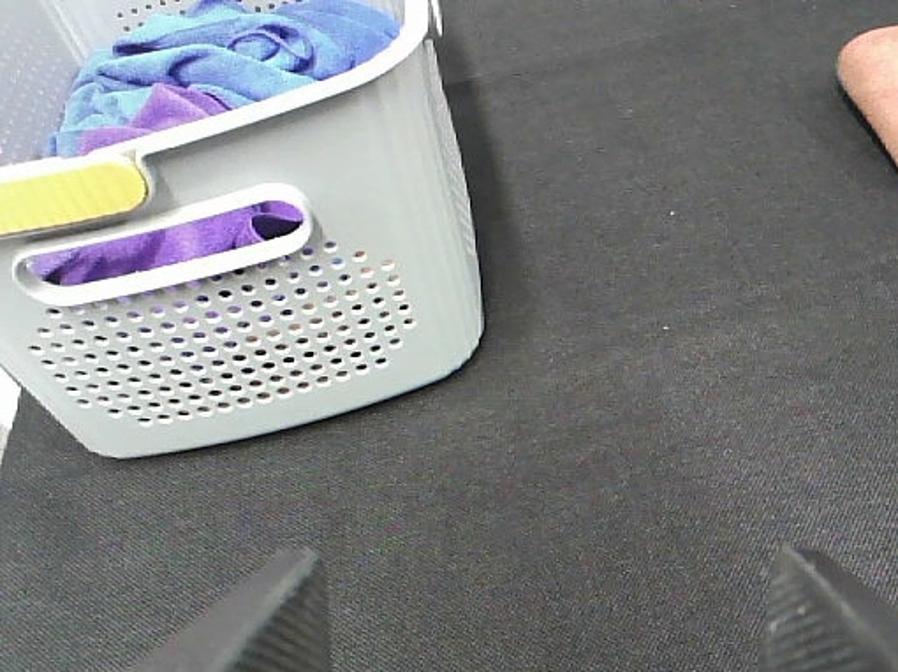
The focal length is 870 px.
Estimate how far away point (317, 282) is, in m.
0.397
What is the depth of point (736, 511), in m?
0.403
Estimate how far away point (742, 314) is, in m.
0.481
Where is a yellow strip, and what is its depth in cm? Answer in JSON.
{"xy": [99, 189], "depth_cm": 32.7}
